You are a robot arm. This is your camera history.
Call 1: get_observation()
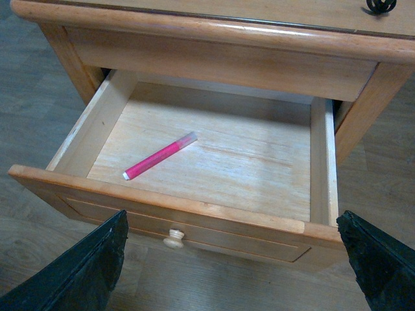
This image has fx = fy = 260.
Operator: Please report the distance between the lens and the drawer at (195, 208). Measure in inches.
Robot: 9.9 in
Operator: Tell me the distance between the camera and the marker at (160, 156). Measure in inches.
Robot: 15.7 in
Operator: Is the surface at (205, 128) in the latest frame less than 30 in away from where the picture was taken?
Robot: yep
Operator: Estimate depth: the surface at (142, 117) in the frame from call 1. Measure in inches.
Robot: 17.9 in
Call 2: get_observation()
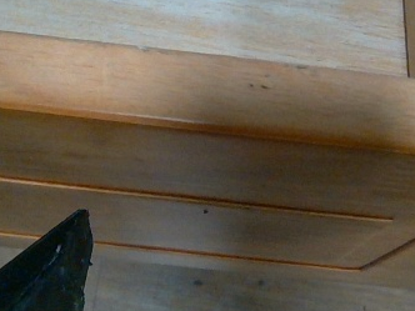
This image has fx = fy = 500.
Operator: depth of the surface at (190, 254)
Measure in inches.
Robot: 6.9 in
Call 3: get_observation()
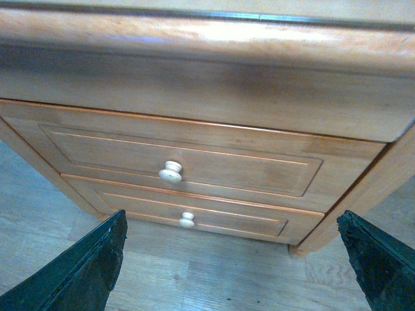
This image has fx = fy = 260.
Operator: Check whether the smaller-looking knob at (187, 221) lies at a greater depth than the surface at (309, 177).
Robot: yep
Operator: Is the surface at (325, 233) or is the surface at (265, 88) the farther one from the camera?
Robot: the surface at (325, 233)
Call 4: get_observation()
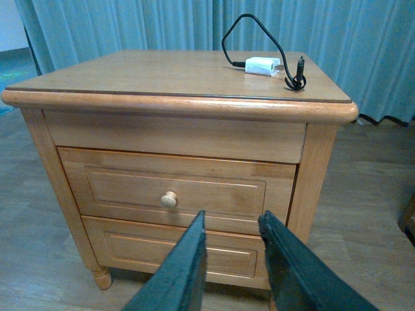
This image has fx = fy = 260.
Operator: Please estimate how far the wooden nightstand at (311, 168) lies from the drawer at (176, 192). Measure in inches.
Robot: 8.1 in
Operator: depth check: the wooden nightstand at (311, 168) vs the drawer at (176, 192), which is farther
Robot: the drawer
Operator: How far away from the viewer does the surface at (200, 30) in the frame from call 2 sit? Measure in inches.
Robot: 8.3 in
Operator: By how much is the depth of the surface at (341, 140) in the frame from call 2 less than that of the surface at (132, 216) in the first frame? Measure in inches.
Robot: 9.0 in
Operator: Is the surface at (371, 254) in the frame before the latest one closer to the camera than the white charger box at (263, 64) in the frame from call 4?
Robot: yep
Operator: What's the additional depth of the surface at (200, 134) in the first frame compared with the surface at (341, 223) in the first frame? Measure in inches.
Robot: 13.1 in
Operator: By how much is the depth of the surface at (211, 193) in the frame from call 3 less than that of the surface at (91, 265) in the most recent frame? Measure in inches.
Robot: 9.1 in
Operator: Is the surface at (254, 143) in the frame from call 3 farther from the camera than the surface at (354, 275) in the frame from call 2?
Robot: yep
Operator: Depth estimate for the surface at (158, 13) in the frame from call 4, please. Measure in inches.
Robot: 51.2 in
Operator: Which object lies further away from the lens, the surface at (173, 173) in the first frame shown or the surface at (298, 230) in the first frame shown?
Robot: the surface at (173, 173) in the first frame shown
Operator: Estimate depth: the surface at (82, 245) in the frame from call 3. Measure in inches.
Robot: 3.0 in
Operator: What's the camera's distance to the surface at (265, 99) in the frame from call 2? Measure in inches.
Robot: 3.0 in
